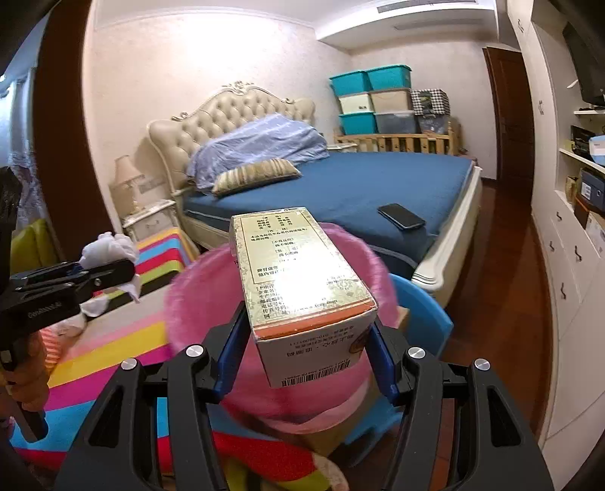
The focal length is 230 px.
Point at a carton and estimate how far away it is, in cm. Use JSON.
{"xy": [312, 312], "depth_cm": 8.1}
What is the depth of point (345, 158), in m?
1.813
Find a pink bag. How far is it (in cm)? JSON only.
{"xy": [204, 295], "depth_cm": 27.4}
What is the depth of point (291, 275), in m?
0.094
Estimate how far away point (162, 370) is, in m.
0.064
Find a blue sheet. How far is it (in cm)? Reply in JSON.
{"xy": [341, 188], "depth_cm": 100.8}
